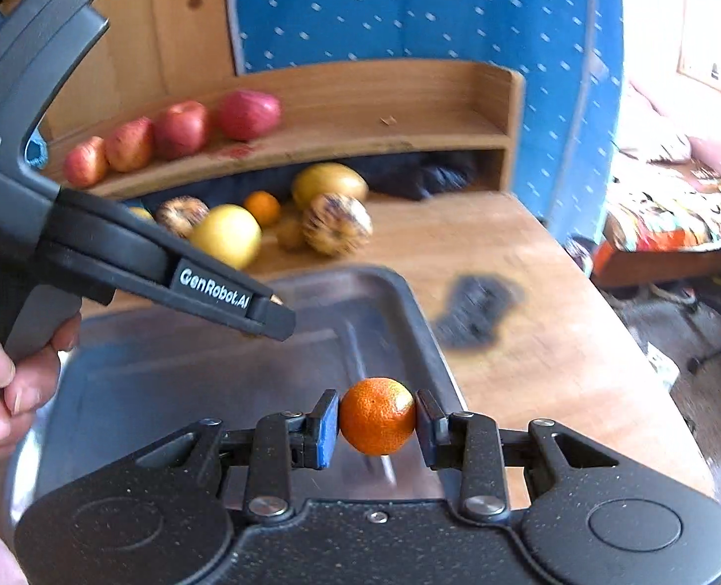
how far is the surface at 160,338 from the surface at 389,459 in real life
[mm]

188

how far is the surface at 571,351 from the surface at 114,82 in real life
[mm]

578

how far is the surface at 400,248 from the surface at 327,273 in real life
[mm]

77

